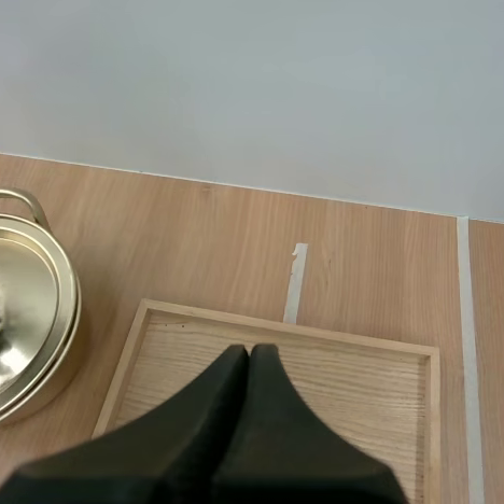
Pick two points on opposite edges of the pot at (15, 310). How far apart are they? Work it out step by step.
Physical size ≈ 17.0 cm
Edges: (16, 190), (16, 410)
Size in the image = 410 - 190 = 220 px
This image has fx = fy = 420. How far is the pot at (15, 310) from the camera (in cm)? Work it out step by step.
Depth = focal length · physical size / size in the image = 420 · 17.0 / 220 = 32.5 cm
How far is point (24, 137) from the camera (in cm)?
43.7
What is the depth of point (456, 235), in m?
0.433
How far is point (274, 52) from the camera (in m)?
0.301
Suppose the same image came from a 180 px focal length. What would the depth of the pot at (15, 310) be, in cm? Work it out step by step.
Depth = focal length · physical size / size in the image = 180 · 17.0 / 220 = 13.9 cm
